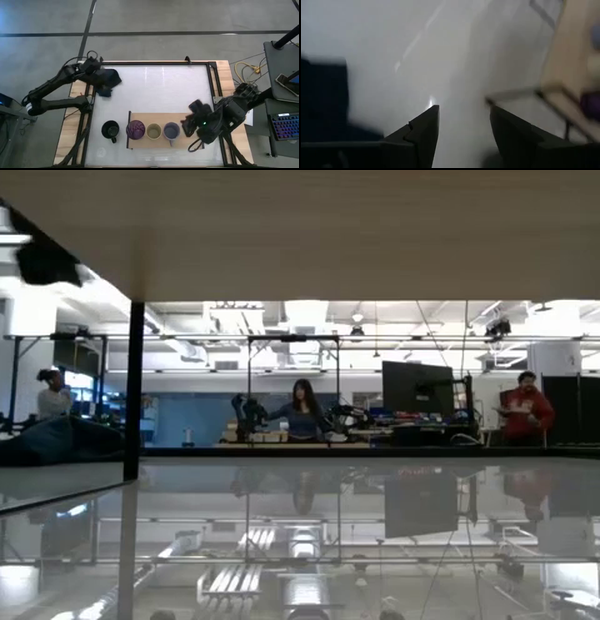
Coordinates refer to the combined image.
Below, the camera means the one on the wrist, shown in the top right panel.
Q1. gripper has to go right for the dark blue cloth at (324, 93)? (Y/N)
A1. N

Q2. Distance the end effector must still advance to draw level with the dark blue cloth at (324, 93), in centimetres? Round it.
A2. 12 cm

